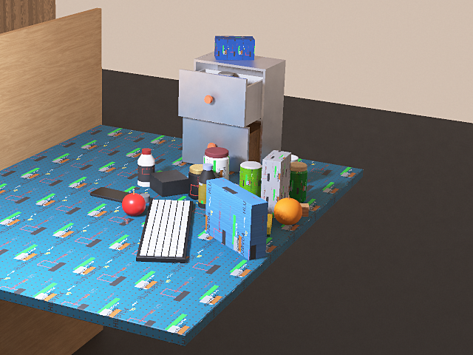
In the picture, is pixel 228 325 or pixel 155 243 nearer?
pixel 155 243

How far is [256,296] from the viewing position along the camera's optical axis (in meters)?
4.505

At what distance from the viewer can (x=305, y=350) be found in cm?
406.0

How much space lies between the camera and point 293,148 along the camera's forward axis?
659.3 centimetres

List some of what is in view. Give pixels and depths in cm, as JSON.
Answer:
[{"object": "bottle", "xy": [145, 167], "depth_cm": 321.5}]

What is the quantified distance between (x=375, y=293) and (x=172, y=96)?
11.467ft

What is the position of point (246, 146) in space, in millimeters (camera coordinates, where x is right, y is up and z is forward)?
(32, 100, 3335)

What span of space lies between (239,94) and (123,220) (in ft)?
1.948

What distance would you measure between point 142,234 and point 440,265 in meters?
2.440

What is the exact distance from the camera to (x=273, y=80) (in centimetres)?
340.4

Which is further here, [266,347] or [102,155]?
[266,347]

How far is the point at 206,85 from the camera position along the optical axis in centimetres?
329.7

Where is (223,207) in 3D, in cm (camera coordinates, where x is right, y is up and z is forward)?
(-3.5, -8.1, 279.1)

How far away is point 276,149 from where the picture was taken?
11.603ft

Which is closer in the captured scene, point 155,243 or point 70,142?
point 155,243

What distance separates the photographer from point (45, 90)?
11.454 ft

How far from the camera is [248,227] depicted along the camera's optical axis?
2.699m

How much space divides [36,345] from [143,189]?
34.46 inches
